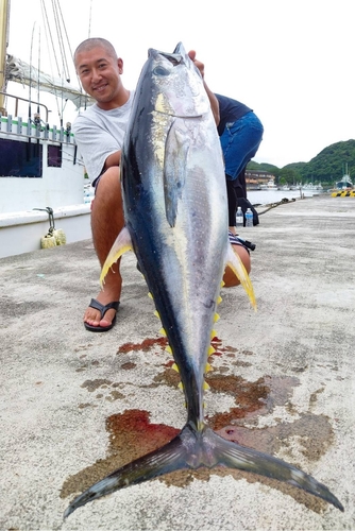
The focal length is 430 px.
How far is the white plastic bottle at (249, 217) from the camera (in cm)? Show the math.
Opposite edges: (248, 208), (249, 226)
Actual size ~ 35.1 cm
Size in the image = sqrt((249 - 248)**2 + (226 - 208)**2) = 18 px
Depth = focal length * actual size / size in the image = 430 * 35.1 / 18 = 838.5 cm
